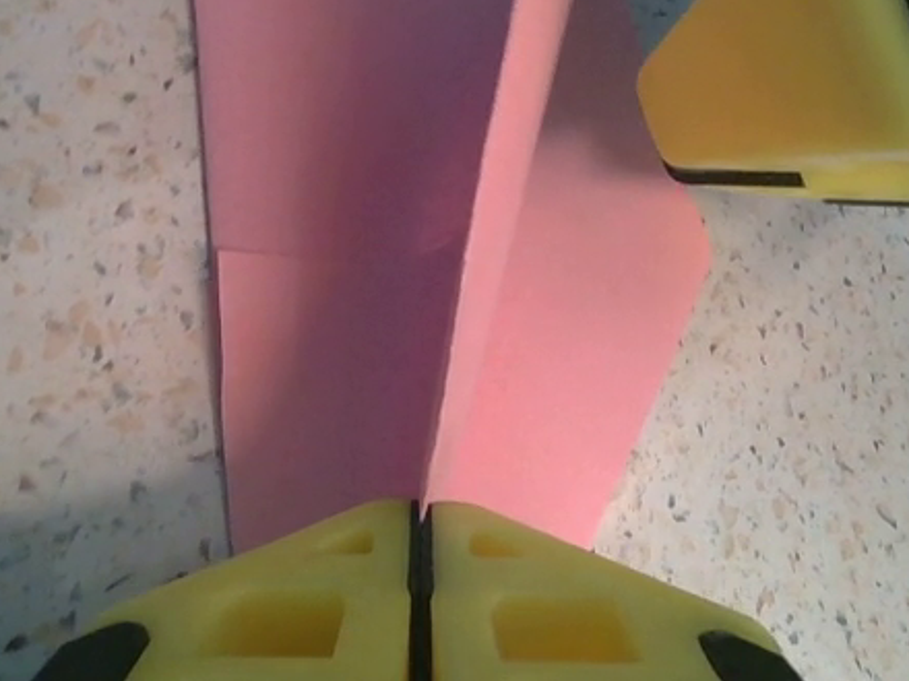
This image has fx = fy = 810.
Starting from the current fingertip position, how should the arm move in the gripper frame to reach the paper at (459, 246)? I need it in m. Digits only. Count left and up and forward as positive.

[-0.006, 0.012, 0.051]

